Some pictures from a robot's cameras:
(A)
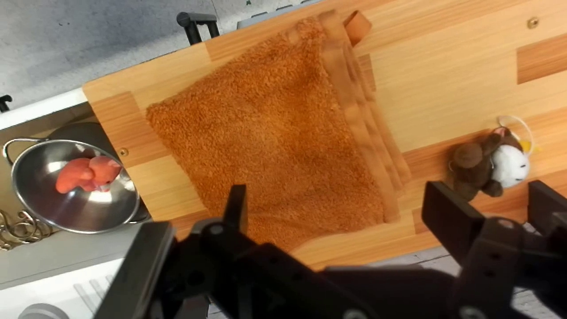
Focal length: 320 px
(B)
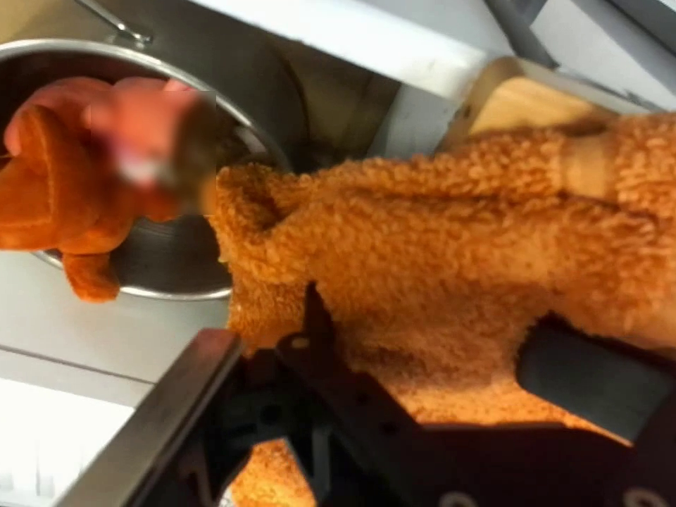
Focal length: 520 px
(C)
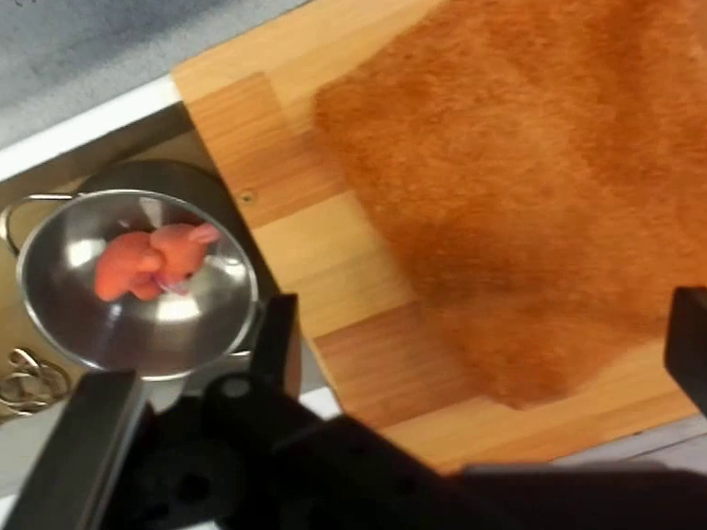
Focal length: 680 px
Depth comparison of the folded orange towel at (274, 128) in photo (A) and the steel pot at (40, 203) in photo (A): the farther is the steel pot.
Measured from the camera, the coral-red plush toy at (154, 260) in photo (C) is 14.5 inches away.
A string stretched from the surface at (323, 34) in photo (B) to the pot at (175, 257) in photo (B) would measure 5.4 inches.
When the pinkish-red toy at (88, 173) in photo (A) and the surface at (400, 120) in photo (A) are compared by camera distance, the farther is the pinkish-red toy at (88, 173) in photo (A).
